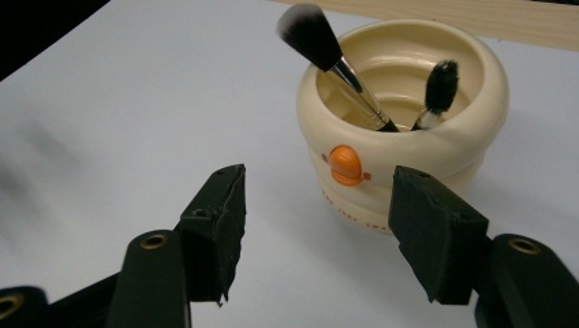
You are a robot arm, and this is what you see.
How far away does pixel (73, 56) sit from the point where this was shot? Say it as you would aloud. Forty-five centimetres.
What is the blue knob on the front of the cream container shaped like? The raised piece on the front of the container is orange, not blue, and it looks rounded.
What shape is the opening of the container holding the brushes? The opening is round.
For this image, determine the depth of pixel (18, 118). Say it as you would aloud. Forty centimetres.
Checking: how far is the pot near (402, 145) from my camera right now? Say it as you would aloud. Twelve centimetres.
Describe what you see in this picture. A cream-coloured pot with an orange decoration stands on a pale surface, with two dark-bristled brushes in it. The black jaws of a gripper reach in from the bottom of the picture, one on each side. A strip of light wood-like material runs along the top right.
